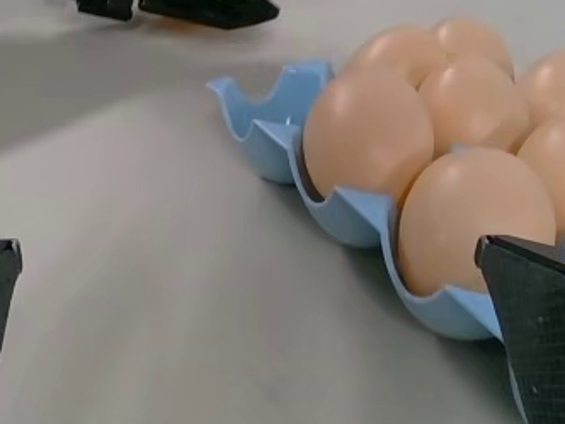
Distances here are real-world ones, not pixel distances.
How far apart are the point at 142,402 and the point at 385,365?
0.231 feet

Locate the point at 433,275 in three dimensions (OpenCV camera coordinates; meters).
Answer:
(0.041, 0.017, 0.192)

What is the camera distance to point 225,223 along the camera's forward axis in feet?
0.786

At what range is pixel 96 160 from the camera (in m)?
0.261

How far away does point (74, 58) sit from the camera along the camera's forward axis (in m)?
0.335

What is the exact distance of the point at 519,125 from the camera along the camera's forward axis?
0.800 feet

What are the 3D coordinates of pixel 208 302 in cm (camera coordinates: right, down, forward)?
(-2.3, 2.8, 20.6)

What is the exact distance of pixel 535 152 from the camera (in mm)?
224

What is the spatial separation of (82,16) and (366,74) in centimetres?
22.0

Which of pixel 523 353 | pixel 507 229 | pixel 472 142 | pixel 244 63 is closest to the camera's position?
pixel 523 353

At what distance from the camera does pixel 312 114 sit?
22.8 cm

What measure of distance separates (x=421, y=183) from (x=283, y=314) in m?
0.057

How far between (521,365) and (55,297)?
5.68 inches

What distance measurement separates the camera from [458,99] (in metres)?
0.245

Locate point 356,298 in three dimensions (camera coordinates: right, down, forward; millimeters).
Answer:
(23, 28, 218)

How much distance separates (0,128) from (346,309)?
163 mm

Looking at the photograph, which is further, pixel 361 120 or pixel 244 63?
pixel 244 63

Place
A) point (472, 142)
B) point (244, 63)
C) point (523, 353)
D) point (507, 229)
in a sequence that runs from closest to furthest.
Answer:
point (523, 353) < point (507, 229) < point (472, 142) < point (244, 63)

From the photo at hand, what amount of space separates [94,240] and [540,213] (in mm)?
138

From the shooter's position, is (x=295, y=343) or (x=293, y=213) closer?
(x=295, y=343)

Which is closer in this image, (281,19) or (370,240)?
(370,240)

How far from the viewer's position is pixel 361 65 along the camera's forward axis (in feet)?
0.909

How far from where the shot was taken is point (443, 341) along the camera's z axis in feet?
0.684
